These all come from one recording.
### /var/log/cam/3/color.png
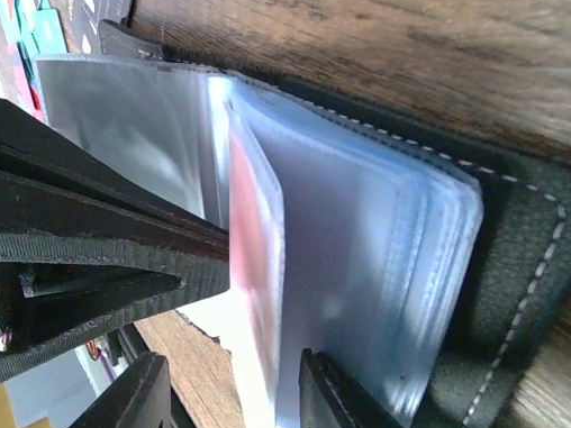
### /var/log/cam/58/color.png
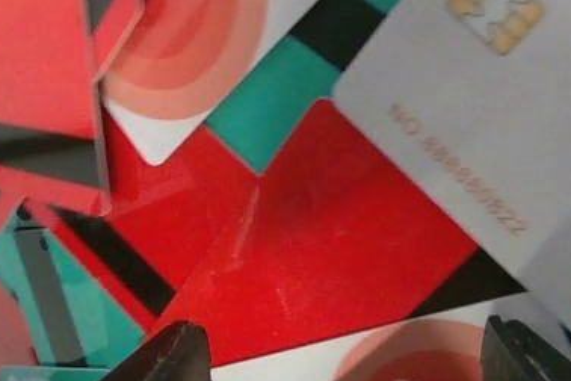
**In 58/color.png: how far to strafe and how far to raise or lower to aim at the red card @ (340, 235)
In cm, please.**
0.1 centimeters left and 1.4 centimeters up to line up with the red card @ (340, 235).

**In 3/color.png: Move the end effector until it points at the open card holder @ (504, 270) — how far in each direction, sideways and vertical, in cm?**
Move the gripper 3.8 centimeters right and 3.9 centimeters up.

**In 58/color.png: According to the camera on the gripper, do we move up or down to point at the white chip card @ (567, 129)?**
Nudge it up.

